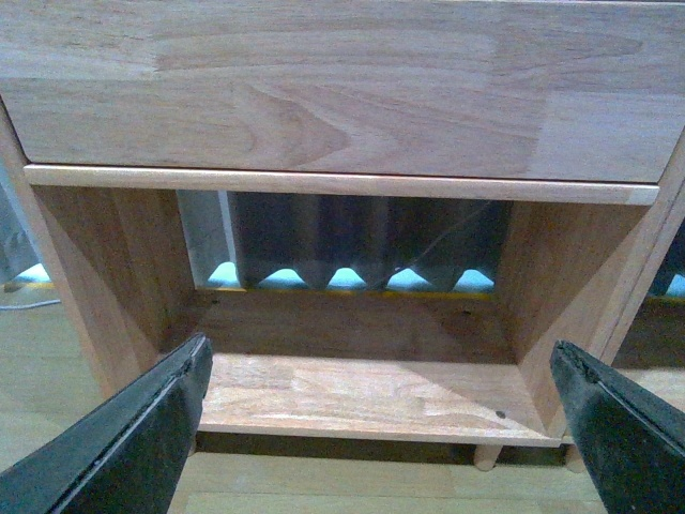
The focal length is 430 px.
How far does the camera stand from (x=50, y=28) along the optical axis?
0.309 metres

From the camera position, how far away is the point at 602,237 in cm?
42.4

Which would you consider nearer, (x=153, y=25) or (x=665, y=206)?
(x=153, y=25)

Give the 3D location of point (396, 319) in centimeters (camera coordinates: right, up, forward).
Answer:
(9.8, -10.1, 76.8)

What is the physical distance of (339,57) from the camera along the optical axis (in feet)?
1.022

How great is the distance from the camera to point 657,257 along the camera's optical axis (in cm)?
39.6

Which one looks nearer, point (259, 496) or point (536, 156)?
point (536, 156)

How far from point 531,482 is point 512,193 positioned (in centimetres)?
48.9

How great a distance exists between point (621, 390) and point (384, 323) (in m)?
0.679

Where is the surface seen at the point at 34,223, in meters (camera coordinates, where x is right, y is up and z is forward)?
(-0.288, 0.037, 0.396)

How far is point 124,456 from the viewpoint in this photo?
69 millimetres

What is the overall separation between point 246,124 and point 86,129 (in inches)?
5.23

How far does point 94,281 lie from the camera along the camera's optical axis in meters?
0.470

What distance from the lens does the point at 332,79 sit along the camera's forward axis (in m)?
0.321

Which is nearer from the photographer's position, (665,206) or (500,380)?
(665,206)

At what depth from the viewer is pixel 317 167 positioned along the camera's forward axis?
0.358 meters

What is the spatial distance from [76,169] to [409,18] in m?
0.298

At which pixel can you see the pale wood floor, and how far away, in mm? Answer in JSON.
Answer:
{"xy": [374, 487], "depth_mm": 622}
